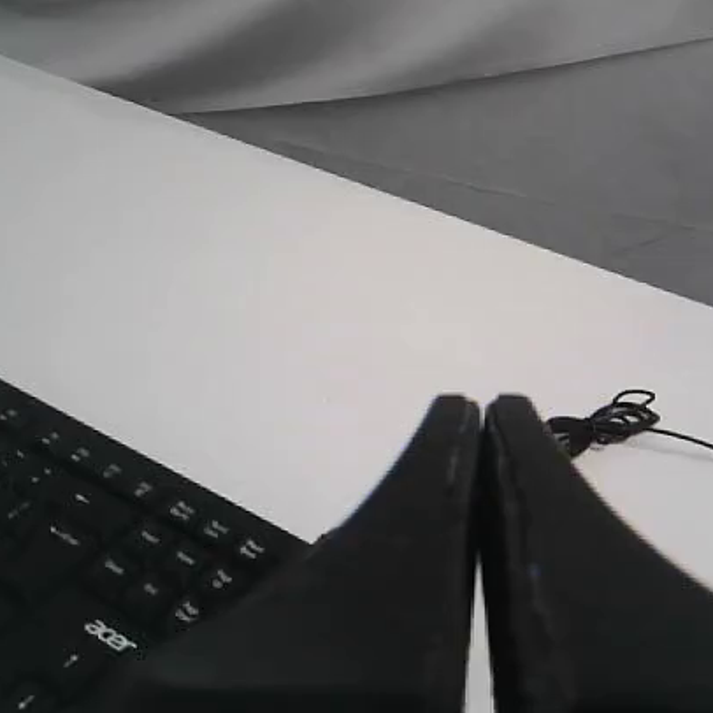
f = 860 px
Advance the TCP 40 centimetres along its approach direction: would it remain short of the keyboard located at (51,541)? no
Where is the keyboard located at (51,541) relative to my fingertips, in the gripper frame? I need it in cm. left: 17.2 centimetres, down: 16.2 centimetres and forward: 19.9 centimetres
